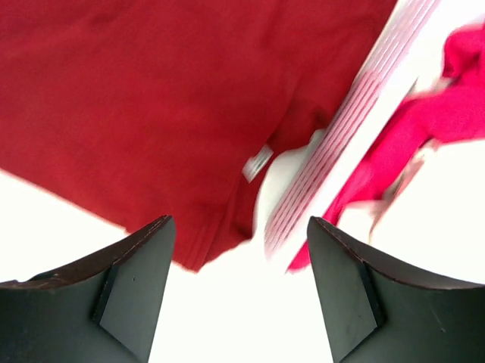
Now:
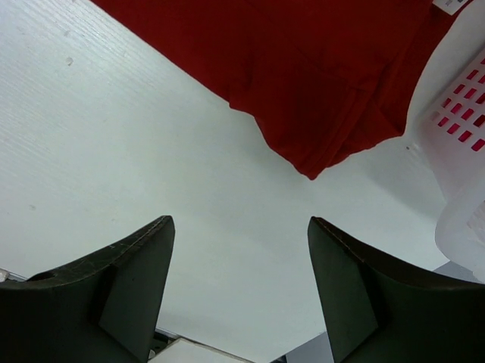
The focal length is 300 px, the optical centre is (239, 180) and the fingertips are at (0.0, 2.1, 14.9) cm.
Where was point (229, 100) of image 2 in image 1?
[124, 225]
